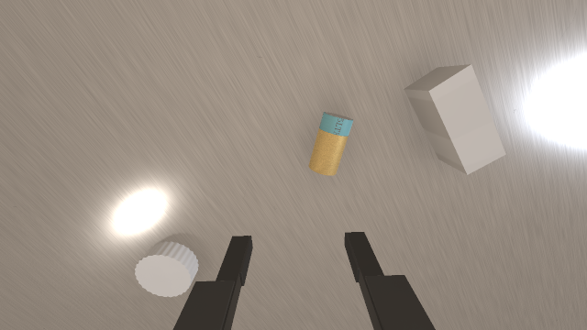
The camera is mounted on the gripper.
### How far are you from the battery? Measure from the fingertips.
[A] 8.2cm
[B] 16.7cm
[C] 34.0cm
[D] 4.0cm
A

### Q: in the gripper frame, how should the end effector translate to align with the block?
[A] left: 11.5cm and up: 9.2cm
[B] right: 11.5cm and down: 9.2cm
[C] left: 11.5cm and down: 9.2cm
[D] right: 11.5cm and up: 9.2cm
D

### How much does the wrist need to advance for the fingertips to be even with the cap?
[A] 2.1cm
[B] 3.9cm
B

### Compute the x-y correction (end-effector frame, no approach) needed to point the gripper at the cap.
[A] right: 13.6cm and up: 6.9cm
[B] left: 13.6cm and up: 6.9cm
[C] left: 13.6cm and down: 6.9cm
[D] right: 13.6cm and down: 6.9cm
C

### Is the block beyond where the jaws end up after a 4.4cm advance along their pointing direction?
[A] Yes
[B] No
B

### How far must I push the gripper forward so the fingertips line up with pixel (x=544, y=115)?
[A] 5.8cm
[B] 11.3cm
A

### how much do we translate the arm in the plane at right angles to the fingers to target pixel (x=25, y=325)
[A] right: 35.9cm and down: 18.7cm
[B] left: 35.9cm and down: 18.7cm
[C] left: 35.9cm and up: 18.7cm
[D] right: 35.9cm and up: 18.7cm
B

